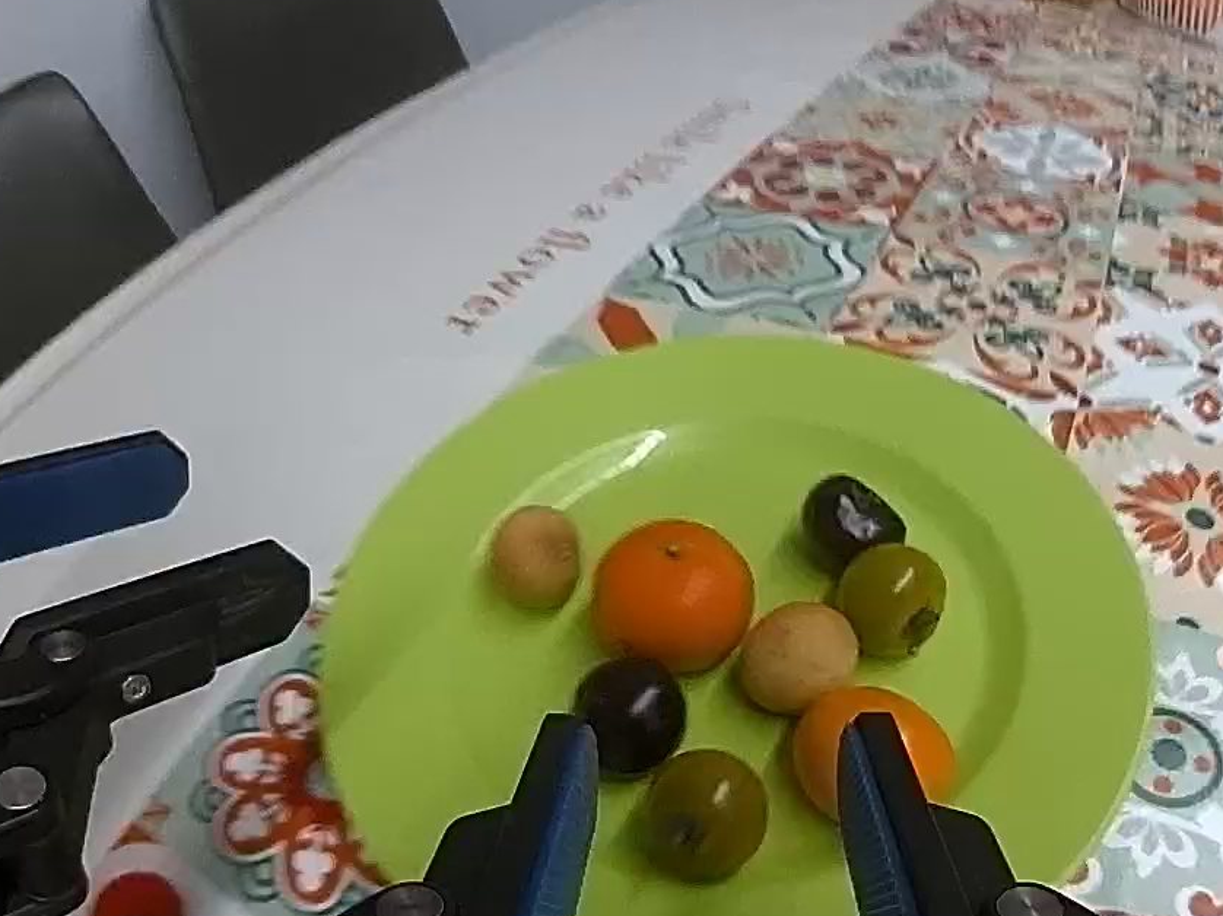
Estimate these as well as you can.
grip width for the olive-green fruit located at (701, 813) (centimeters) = 2.7
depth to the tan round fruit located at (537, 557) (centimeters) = 23.9
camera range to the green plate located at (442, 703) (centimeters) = 22.2
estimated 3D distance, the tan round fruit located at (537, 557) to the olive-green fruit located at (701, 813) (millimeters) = 90
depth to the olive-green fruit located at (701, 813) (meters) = 0.179
